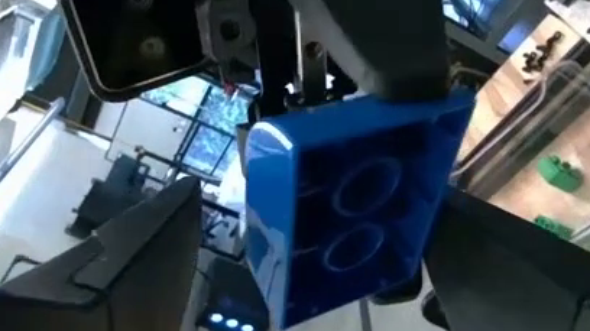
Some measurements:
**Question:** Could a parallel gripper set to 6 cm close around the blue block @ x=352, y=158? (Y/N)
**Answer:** Y

